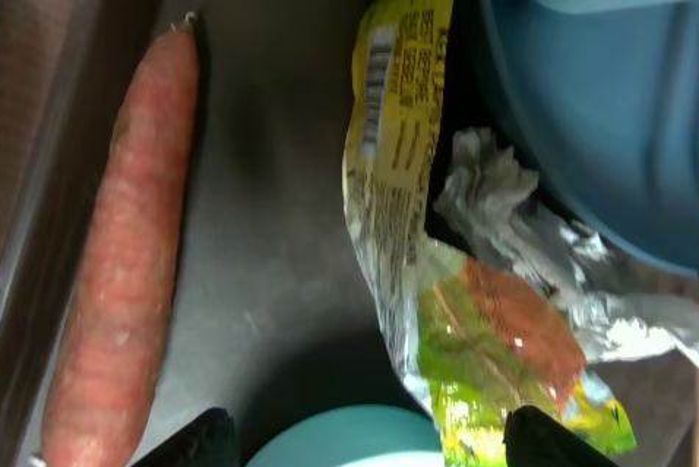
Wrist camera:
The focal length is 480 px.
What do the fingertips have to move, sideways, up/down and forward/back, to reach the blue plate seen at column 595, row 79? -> right: 8.1 centimetres, up: 5.7 centimetres, forward: 10.8 centimetres
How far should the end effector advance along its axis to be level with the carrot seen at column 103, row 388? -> about 2.7 centimetres
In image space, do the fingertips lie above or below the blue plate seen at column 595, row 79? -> below
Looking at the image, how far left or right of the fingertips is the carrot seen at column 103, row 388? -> left: 7.0 centimetres
